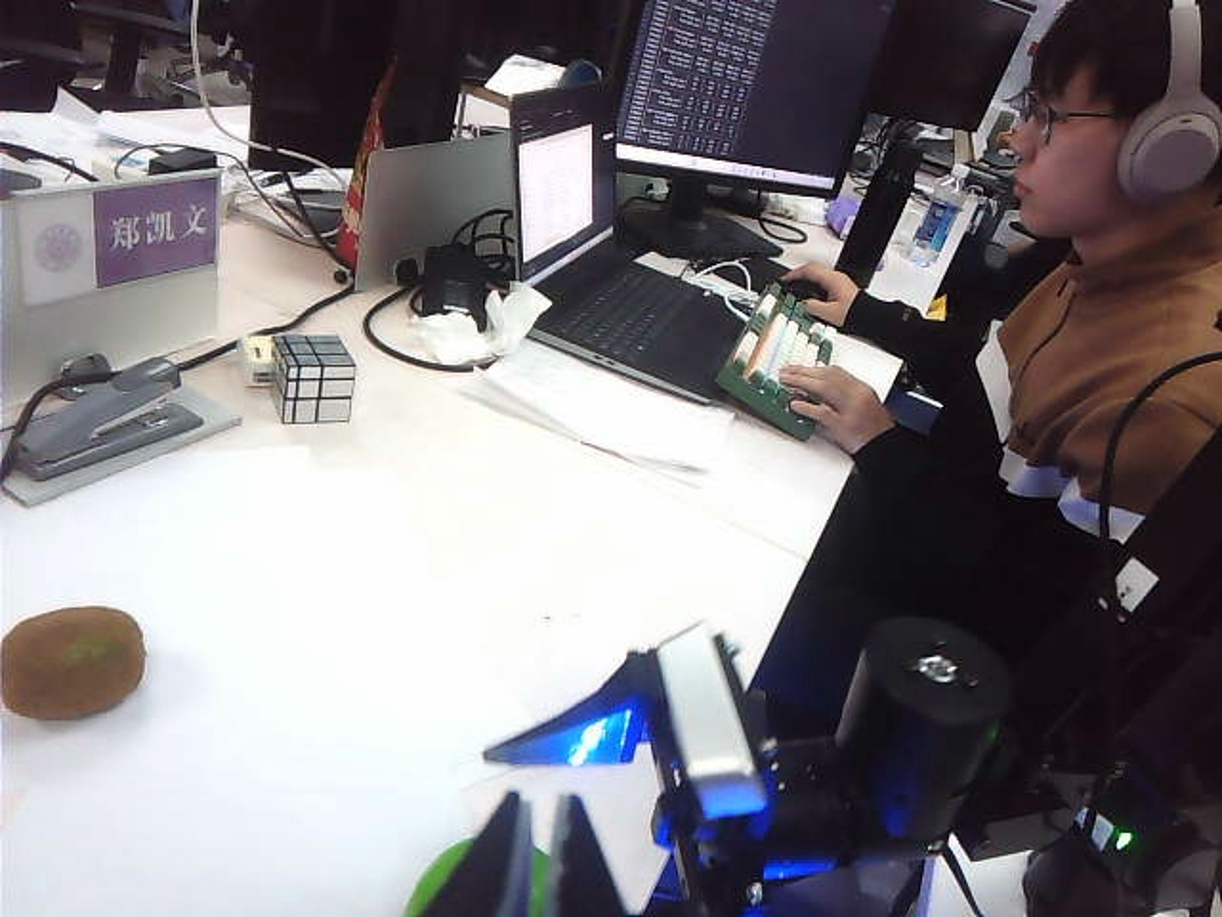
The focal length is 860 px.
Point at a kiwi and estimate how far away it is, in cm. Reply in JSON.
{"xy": [73, 661], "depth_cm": 45.5}
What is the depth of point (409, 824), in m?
0.48
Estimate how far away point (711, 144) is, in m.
1.45
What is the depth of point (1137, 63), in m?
0.75
